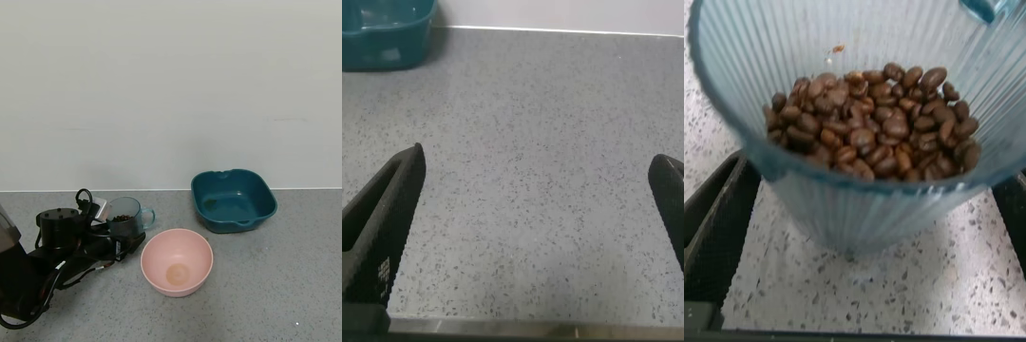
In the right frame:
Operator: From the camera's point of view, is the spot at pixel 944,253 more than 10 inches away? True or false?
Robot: False.
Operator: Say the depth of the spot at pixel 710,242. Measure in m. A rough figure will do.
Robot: That's 0.08 metres.
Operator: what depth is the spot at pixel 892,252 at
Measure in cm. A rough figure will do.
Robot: 15 centimetres from the camera.
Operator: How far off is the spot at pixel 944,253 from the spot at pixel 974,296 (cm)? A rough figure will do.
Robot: About 2 centimetres, straight-line.
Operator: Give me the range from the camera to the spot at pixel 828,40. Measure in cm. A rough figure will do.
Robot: About 13 centimetres.
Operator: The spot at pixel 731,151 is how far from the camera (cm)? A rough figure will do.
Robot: Roughly 17 centimetres.
